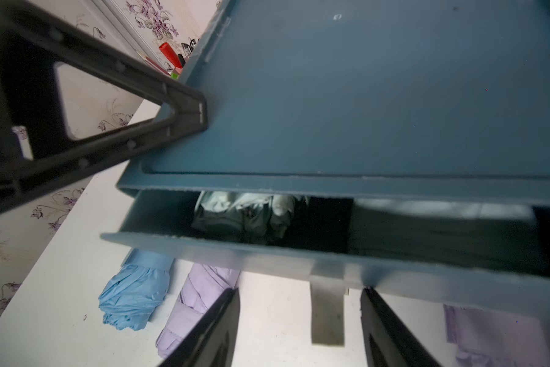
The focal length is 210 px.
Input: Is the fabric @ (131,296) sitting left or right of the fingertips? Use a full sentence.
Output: The lateral correction needed for the fabric @ (131,296) is to the left.
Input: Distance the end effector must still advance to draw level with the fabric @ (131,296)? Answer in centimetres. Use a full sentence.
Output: The forward offset of the fabric @ (131,296) from the gripper's fingertips along the approach axis is 11.2 centimeters.
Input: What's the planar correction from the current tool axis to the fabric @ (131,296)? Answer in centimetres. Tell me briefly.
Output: Shift 21.4 centimeters left and 15.4 centimeters down.
